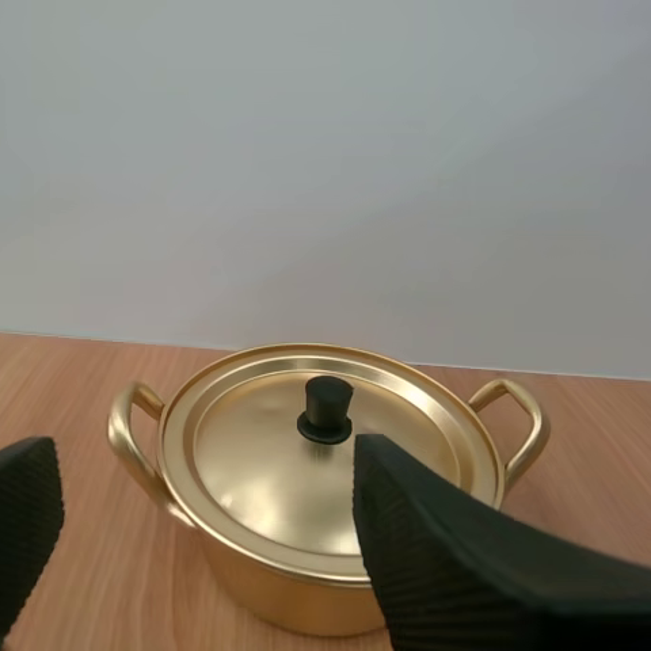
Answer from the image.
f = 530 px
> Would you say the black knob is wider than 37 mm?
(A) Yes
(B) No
B
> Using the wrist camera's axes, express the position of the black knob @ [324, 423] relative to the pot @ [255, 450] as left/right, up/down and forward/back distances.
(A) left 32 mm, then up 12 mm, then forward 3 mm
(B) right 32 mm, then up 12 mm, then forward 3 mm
B
